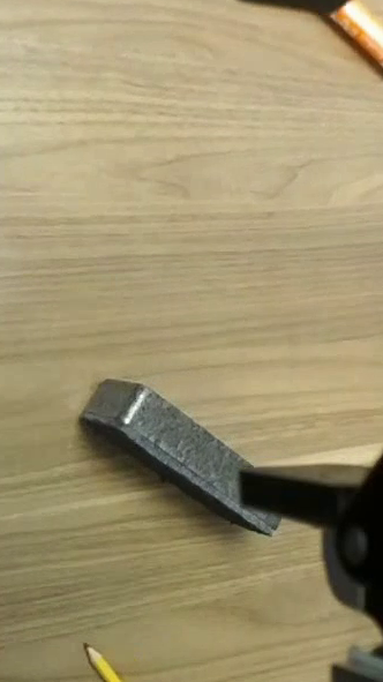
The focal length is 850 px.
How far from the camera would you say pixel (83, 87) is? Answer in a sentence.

Relative to the camera, pixel (83, 87) sits at a depth of 475 mm.

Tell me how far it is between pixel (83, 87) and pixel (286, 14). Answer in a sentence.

In the real scene, pixel (83, 87) and pixel (286, 14) are separated by 153 mm, point to point.

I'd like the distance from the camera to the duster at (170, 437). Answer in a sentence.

The duster at (170, 437) appears at a camera distance of 457 mm.

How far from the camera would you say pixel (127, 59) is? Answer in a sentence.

Relative to the camera, pixel (127, 59) sits at a depth of 488 mm.

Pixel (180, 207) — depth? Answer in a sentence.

Along the camera's viewing axis, pixel (180, 207) is 507 mm out.

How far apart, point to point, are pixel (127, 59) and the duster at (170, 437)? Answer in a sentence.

Measured in 3D, the distance from pixel (127, 59) to the duster at (170, 437) is 216 mm.

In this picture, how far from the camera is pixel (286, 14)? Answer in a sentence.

In camera coordinates, pixel (286, 14) has a depth of 545 mm.

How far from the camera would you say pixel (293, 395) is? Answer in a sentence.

The scene depth at pixel (293, 395) is 556 mm.

